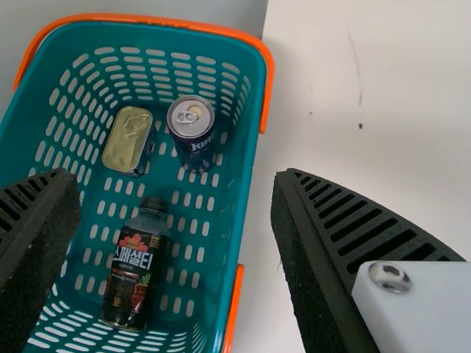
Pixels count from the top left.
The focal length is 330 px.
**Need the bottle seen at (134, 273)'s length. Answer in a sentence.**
It's about 0.162 m long.

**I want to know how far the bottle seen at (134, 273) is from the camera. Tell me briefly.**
Approximately 0.411 m.

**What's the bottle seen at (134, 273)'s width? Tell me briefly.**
0.063 m

